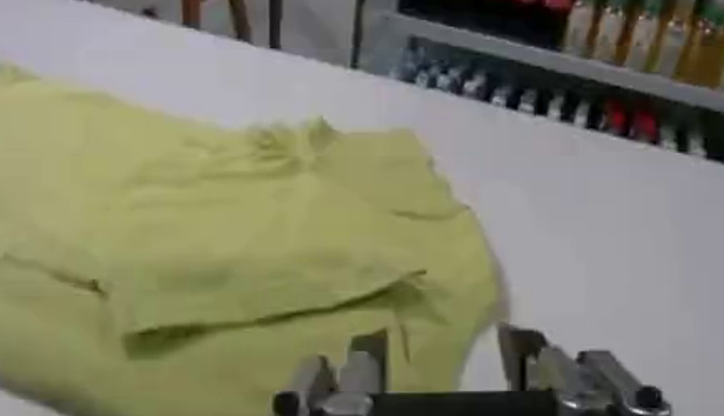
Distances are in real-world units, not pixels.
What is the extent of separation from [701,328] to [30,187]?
47.1cm

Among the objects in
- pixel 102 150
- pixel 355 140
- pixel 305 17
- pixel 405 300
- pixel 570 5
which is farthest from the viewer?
pixel 305 17

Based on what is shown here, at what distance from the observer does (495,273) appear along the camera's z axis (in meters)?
0.371

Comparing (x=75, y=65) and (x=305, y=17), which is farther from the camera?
(x=305, y=17)

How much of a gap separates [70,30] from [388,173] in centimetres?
49.8

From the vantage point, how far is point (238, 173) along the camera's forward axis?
460 mm

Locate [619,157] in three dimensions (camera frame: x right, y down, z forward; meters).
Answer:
(0.283, -0.056, 0.575)

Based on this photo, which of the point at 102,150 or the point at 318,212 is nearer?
the point at 318,212

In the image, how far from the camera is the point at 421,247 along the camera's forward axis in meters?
0.391

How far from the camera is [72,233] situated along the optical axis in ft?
1.223

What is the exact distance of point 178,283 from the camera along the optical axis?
0.336 metres

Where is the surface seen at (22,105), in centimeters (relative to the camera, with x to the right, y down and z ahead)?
(-29.6, -8.9, 52.9)

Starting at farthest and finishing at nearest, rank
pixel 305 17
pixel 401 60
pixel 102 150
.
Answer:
pixel 305 17 > pixel 401 60 > pixel 102 150

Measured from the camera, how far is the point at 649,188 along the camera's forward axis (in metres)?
0.516

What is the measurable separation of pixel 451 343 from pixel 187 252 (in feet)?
0.576

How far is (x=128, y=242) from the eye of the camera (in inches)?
14.50

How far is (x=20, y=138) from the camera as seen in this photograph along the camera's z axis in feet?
1.563

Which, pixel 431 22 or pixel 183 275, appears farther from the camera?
pixel 431 22

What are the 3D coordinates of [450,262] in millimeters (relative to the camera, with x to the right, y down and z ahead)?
(62, 37, 376)

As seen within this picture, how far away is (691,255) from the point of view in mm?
417

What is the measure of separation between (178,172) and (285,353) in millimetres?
217

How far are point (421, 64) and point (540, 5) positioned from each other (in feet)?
1.342

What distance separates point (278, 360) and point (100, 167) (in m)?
0.247
